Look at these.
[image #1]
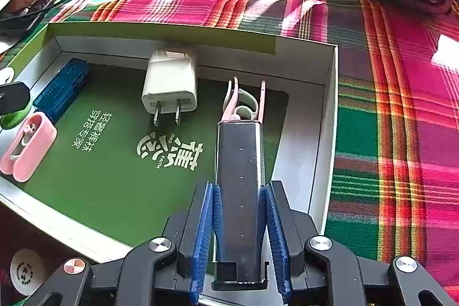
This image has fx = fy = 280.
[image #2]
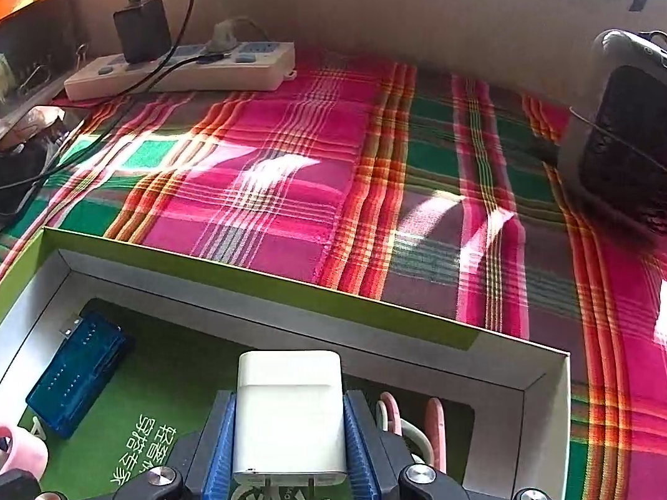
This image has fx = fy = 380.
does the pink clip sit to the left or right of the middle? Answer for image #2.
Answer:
right
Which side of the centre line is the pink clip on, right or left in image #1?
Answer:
left
